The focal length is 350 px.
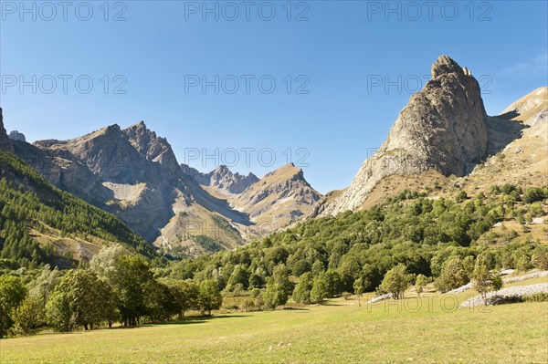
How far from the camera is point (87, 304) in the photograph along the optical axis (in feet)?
221

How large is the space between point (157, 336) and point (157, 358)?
21.3m

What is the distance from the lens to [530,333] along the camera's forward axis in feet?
110

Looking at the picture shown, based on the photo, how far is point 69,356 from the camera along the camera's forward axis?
35750mm

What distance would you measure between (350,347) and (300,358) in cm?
654

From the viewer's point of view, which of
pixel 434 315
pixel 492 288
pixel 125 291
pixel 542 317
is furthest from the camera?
pixel 125 291

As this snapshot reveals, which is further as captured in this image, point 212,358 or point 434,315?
point 434,315

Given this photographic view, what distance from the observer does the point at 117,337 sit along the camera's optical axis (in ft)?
173

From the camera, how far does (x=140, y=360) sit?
1268 inches

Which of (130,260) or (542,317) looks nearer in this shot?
(542,317)

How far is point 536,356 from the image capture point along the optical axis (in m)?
26.4

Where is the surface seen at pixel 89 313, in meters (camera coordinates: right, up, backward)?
(-35.70, -25.39, -67.75)

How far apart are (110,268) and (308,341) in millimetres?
58118

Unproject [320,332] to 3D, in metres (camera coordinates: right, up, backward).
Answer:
(5.90, -19.27, -44.88)

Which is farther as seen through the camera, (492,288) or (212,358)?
(492,288)

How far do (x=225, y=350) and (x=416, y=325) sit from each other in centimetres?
2497

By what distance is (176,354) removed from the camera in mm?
34812

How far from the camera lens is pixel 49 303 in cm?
6744

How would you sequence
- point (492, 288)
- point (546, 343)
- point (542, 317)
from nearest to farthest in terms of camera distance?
point (546, 343) → point (542, 317) → point (492, 288)

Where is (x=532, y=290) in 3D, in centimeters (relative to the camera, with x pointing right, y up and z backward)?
(4310, -1815, -5862)

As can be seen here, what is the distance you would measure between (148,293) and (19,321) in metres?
24.4

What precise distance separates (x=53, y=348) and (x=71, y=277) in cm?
2967

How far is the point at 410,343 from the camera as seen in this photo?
111 ft
